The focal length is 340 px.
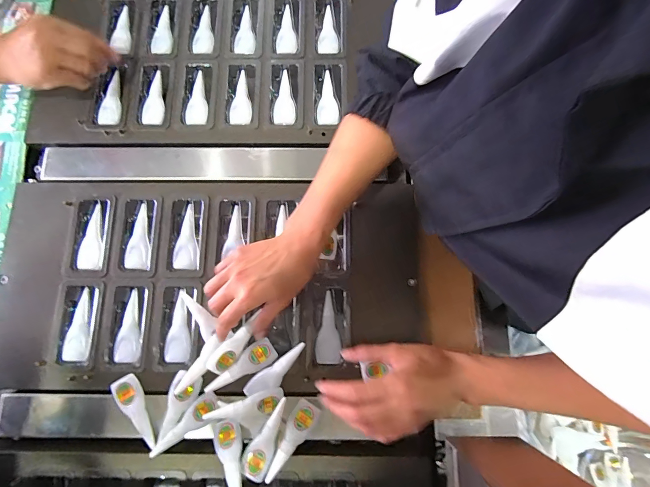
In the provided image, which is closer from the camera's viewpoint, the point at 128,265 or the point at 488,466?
the point at 488,466

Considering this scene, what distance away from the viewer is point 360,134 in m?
0.351

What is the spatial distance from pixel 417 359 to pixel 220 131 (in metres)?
0.381

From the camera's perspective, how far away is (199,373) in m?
0.390

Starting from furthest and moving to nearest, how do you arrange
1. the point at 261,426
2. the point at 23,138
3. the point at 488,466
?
the point at 23,138 → the point at 261,426 → the point at 488,466

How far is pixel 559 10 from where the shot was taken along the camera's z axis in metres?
0.149

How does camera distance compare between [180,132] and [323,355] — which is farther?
[180,132]

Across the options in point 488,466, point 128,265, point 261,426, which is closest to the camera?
point 488,466

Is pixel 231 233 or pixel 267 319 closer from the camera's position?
pixel 267 319

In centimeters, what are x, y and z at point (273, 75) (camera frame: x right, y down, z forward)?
(-7.3, -24.0, 48.6)

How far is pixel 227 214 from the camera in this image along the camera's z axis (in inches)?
17.63

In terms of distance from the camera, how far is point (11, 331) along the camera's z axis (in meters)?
0.419

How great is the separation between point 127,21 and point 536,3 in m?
0.563

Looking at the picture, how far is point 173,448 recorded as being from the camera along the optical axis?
382mm

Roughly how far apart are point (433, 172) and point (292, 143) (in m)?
0.269

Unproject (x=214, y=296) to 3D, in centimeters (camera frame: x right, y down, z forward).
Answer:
(-11.9, 5.7, 36.7)

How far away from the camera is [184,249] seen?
1.442 feet

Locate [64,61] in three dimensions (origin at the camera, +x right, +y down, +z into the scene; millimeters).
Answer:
(-314, -219, 410)

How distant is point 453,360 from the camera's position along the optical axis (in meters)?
0.350

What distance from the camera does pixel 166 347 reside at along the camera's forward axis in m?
0.413

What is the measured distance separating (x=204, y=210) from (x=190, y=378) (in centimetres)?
20.6

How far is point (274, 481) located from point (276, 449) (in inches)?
1.23

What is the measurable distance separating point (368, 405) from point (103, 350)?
0.323 metres
